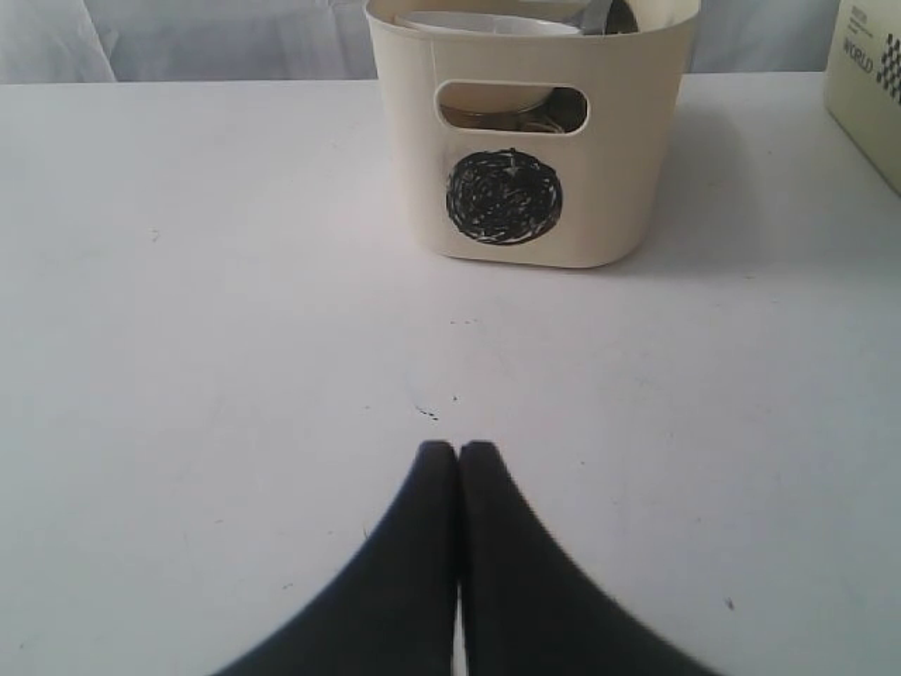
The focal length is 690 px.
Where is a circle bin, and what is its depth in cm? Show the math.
Position in the image: (561, 200)
Endpoints: (390, 133), (668, 133)
Size in the image = 668 - 390 = 278 px
Real size ~ 15.1 cm
Depth = focal length * real size / size in the image = 690 * 15.1 / 278 = 37.5 cm
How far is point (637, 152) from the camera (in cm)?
36.7
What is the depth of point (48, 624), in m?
0.261
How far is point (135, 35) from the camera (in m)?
0.748
